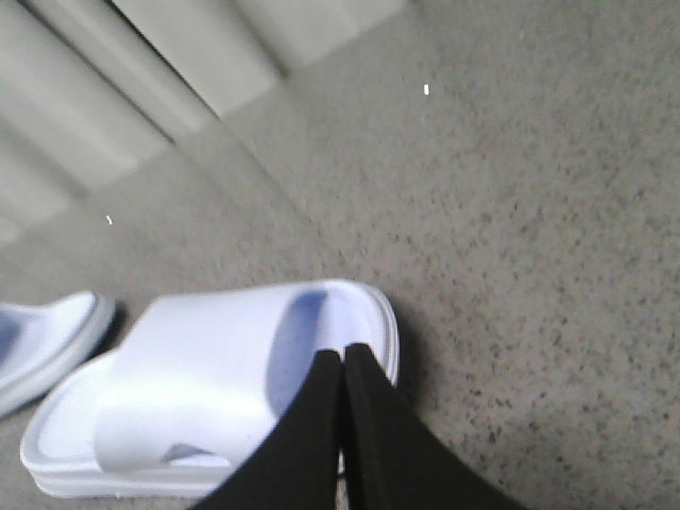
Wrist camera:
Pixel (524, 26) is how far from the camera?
36.2 centimetres
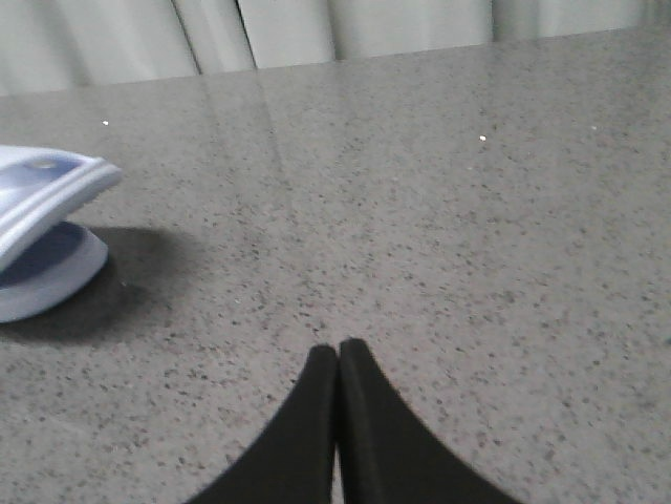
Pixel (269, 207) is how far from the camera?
34.8 centimetres
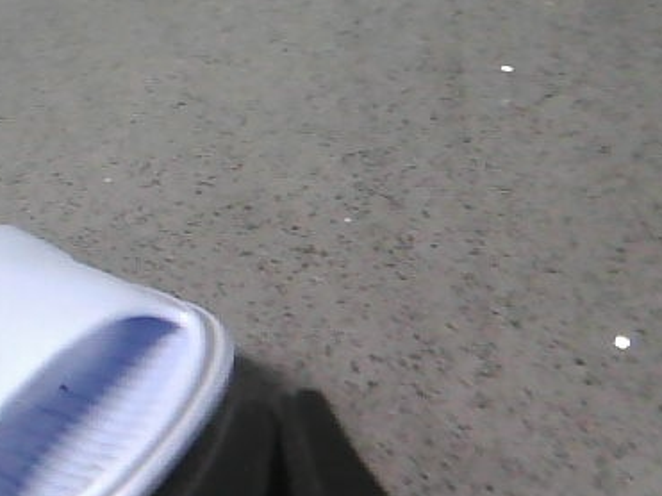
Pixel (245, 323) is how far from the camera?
36.0 centimetres
